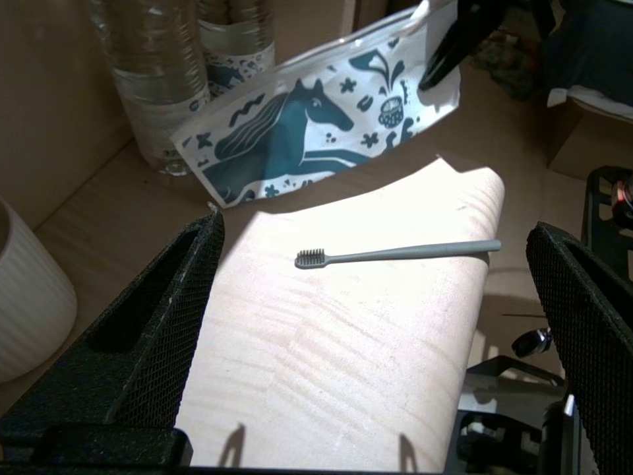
> What is the longest dimension of the bag? Tell me briefly.
End to end, the bag spans about 7.8 inches.
> What distance is the grey toothbrush from the camera at? Use a full sentence.
The estimated depth of the grey toothbrush from the camera is 13.9 inches.
> What distance separates the bag from the camera? Use a full sentence.
The z-distance from the camera to the bag is 13.0 inches.
> The white label located at column 231, row 70 — depth? Use a full sentence.
Looking through the camera, the white label located at column 231, row 70 is about 15.4 inches away.
